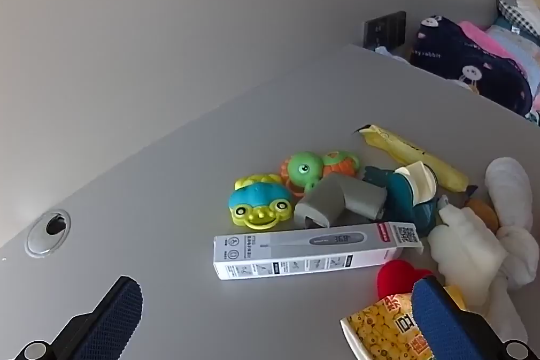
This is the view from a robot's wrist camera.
Q: Direction check: does moving the grey thermometer box at [266, 254] to the yellow snack bag at [382, 334] mean going left or right in the image?
A: Right
Q: Is the grey thermometer box at [266, 254] too wide to fit between the fingers when they open to 5 cm?
A: Nope
Q: Should the grey thermometer box at [266, 254] go down or up in the frame in order to reach the yellow snack bag at [382, 334]?
A: Down
